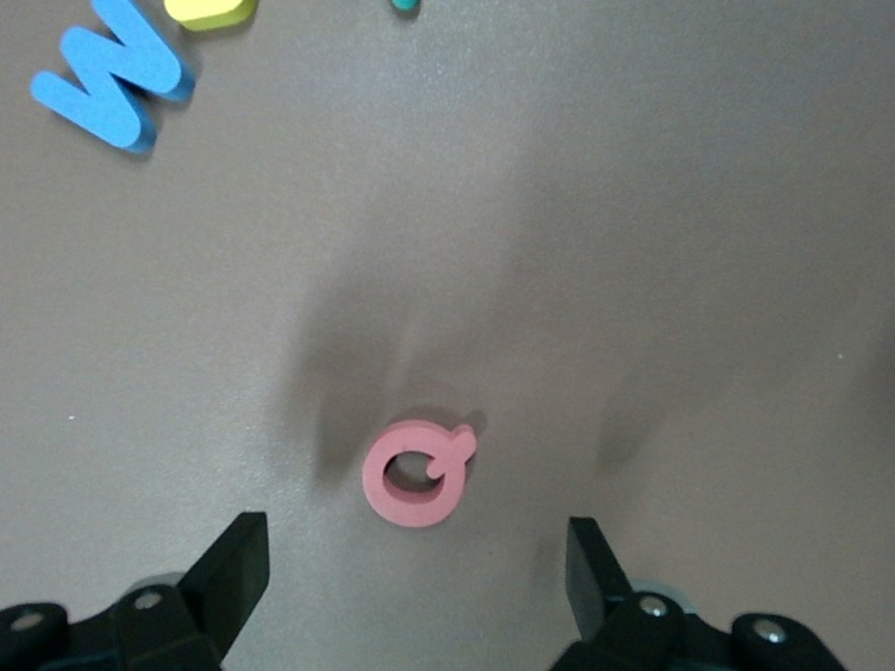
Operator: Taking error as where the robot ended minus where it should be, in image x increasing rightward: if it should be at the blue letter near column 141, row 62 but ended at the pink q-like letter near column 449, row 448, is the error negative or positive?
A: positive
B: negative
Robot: A
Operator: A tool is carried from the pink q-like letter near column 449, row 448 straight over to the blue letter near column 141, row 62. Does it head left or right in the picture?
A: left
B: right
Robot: A
